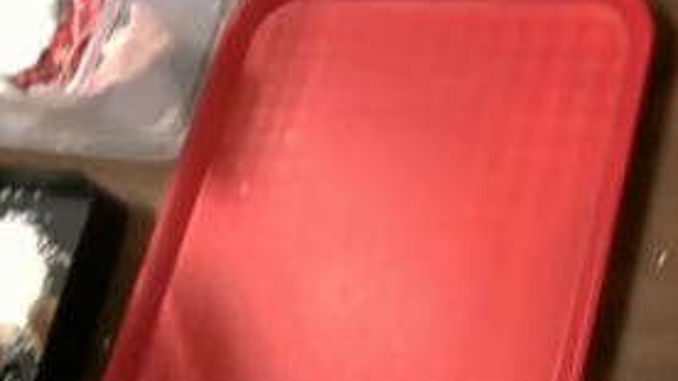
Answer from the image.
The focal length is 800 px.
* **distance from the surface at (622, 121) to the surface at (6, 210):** 48.7 cm
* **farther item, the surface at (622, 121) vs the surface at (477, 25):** the surface at (477, 25)
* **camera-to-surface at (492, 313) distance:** 42.3 cm
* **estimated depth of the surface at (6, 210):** 65.9 cm
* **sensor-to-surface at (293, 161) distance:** 52.8 cm
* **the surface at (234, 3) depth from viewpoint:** 60.1 cm
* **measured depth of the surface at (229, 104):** 57.4 cm
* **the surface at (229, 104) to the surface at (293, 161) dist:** 7.8 cm
